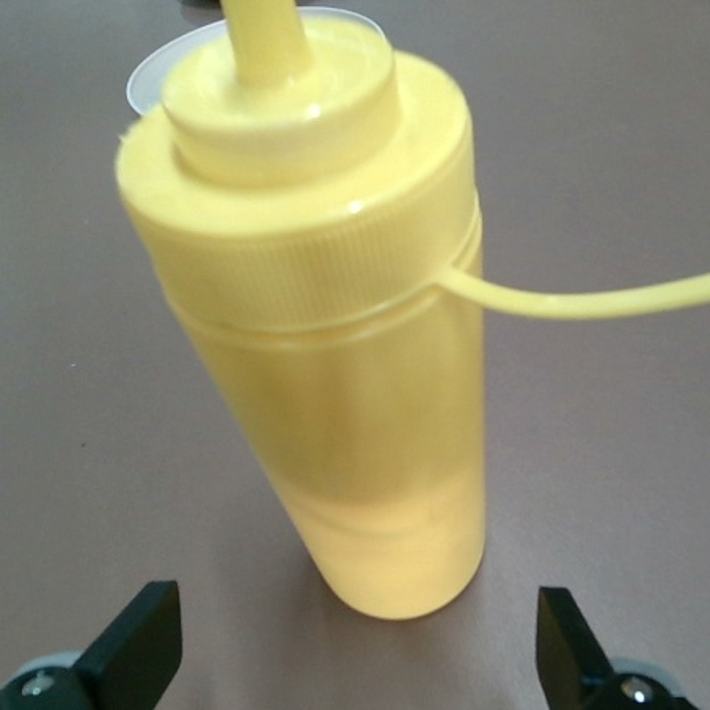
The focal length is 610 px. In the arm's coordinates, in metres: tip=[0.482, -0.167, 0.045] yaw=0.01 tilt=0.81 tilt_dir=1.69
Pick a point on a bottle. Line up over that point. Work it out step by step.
Bottle: at (330, 360)
Where the gripper would land: (390, 653)
Gap right in the image: about 0.009 m (as if seen from straight overhead; perspective puts the point's pixel left of the landing spot)
Gap up in the image: about 0.010 m
Image right, in the arm's axes = (cos(yaw), sin(yaw)) = (cos(0.01), sin(0.01)) = (1.000, 0.010)
Image up, in the arm's axes = (-sin(yaw), cos(yaw)) = (-0.010, 1.000)
Move = gap right * image right + gap up * image up = 0.009 * (1.000, 0.010) + 0.010 * (-0.010, 1.000) = (0.009, 0.010) m
Target = tip + move = (0.482, -0.167) + (0.009, 0.010) = (0.491, -0.157) m
Distance to move = sqrt(0.009^2 + 0.010^2) = 0.013 m
Lined up before moving (within 0.02 m)? 0.013 < 0.02, so yes
